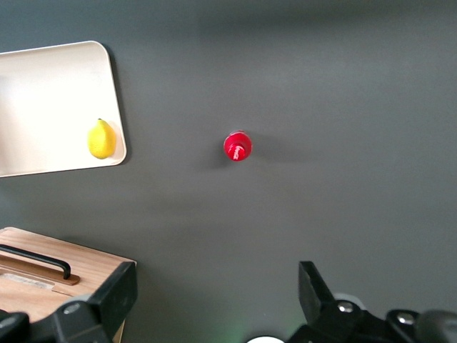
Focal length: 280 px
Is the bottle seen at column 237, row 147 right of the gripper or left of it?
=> Right.
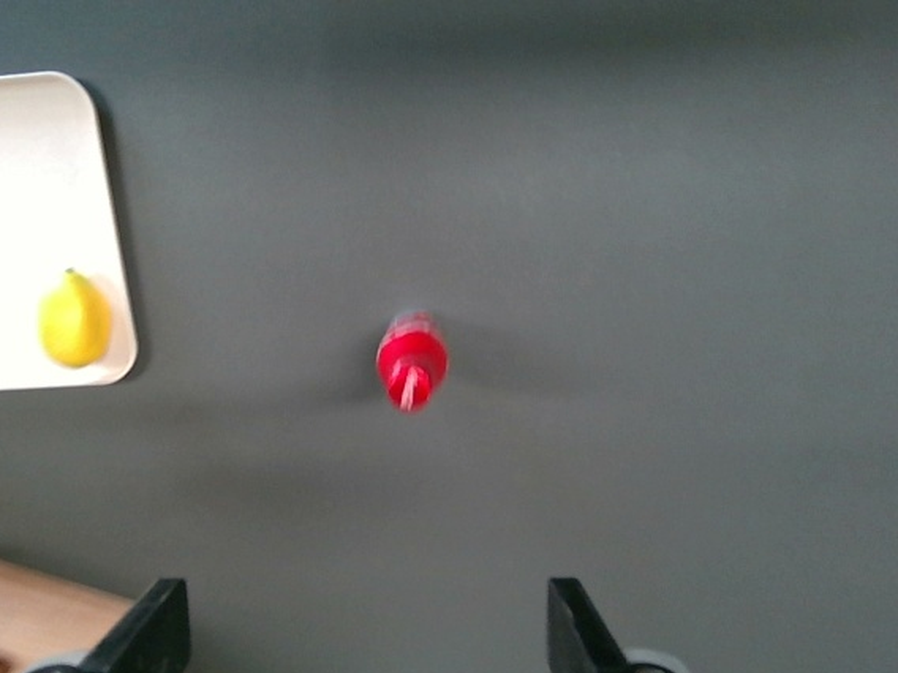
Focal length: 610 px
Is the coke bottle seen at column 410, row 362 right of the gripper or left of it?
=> Right.
